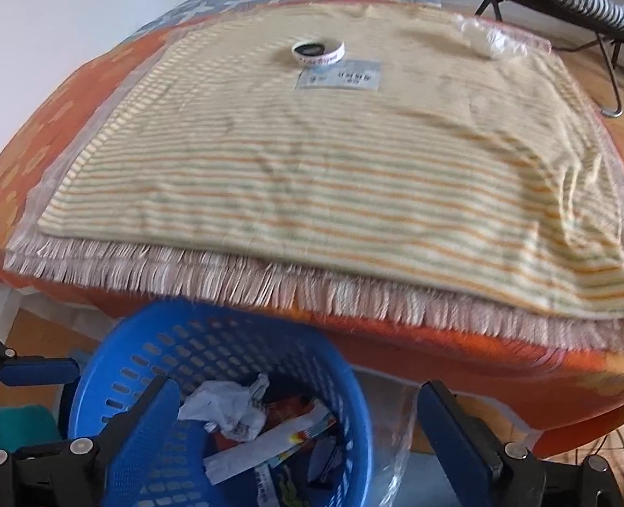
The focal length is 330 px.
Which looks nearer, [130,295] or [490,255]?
[490,255]

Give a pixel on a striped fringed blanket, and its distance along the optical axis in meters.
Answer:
(347, 172), 0.220 meters

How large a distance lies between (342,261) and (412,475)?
1.147 ft

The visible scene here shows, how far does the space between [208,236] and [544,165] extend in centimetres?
25.1

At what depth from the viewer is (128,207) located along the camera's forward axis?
23.7 centimetres

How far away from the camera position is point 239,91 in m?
0.305

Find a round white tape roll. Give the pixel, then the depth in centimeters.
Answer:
(318, 51), 31.7 centimeters

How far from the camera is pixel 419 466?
35.6 cm

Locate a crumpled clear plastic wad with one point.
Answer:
[486, 41]

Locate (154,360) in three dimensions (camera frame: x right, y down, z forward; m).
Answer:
(-0.155, 0.104, 0.288)

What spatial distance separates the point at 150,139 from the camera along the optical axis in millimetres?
284

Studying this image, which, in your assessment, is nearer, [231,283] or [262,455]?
[231,283]

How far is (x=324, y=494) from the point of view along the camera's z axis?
33.7 centimetres

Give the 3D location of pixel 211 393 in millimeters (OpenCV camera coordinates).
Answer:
(-116, 162, 346)

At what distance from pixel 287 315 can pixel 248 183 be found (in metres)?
0.101

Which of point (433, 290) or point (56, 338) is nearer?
point (433, 290)

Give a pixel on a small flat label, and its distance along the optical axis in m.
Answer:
(339, 77), 0.291 m

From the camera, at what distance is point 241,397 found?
35.9cm

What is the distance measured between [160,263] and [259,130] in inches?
5.22

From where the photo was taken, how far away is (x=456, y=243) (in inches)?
7.18

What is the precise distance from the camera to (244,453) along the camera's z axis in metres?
0.361
